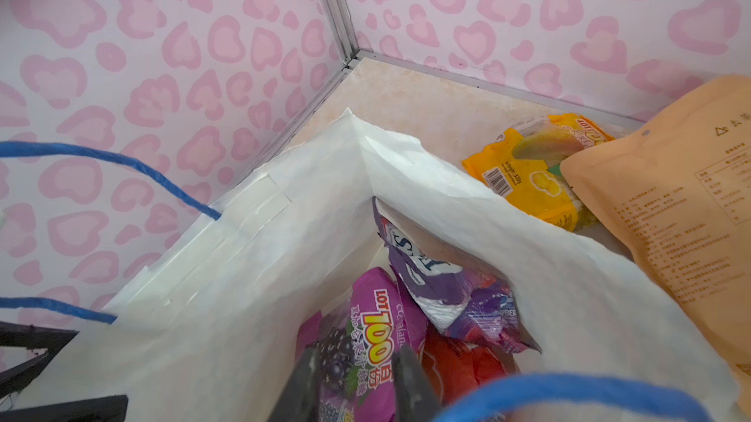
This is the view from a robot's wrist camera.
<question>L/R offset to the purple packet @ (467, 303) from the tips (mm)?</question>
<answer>Roughly 92 millimetres to the right.</answer>
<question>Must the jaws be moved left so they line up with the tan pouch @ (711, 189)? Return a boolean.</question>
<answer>false</answer>
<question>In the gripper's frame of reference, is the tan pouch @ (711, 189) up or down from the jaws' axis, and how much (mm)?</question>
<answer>It's 56 millimetres down in the gripper's frame.</answer>
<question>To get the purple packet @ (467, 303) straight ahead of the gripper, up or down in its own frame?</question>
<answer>The gripper should go down.</answer>
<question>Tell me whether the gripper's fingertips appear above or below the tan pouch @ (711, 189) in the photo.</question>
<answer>The gripper's fingertips appear below the tan pouch @ (711, 189) in the photo.</answer>
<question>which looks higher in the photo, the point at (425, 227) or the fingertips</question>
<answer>In the photo, the point at (425, 227) appears higher than the fingertips.</answer>
